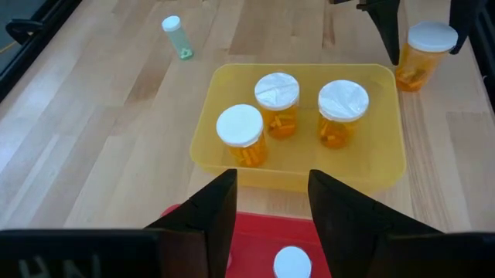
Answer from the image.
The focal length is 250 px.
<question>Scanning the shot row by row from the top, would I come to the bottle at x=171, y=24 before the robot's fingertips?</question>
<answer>Yes.</answer>
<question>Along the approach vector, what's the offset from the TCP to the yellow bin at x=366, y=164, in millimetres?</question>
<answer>Approximately 149 mm.</answer>
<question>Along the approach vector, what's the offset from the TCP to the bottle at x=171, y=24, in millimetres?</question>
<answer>Approximately 290 mm.</answer>
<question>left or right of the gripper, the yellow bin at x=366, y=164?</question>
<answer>Should be right.</answer>
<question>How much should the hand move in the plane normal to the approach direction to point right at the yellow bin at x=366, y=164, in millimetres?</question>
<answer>Move 116 mm to the right and 60 mm down.</answer>
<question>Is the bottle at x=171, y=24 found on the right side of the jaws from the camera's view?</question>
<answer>No</answer>
